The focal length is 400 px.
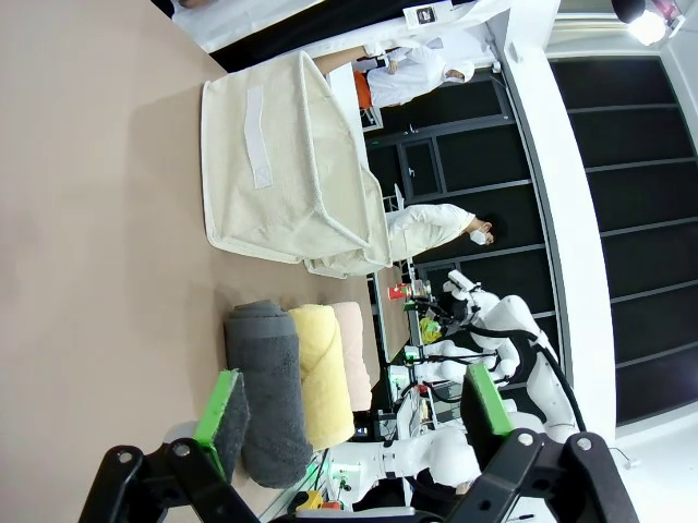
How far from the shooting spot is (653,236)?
11.964ft

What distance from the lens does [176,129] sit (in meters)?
0.385

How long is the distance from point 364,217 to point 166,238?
0.380 m

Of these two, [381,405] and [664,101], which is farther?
[664,101]

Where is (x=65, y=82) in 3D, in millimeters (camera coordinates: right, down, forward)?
(-223, -147, 231)

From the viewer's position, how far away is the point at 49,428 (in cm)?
18.6

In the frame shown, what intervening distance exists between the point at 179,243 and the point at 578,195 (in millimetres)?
4567

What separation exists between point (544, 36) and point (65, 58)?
493.4 cm

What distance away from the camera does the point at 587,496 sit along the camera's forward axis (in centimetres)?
7.6

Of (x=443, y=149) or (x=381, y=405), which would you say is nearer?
(x=381, y=405)

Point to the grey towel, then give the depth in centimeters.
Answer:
[274, 393], 38.8 centimeters

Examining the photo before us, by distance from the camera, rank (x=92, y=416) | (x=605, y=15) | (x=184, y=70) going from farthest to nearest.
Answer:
1. (x=605, y=15)
2. (x=184, y=70)
3. (x=92, y=416)

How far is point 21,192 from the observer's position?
19.3 centimetres

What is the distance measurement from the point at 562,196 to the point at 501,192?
738 mm

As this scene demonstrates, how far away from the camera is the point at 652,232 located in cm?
365.0

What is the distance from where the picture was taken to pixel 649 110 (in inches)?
141.66

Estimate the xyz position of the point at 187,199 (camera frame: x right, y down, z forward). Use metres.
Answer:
(-0.171, -0.072, 0.393)

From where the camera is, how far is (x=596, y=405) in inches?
145.97
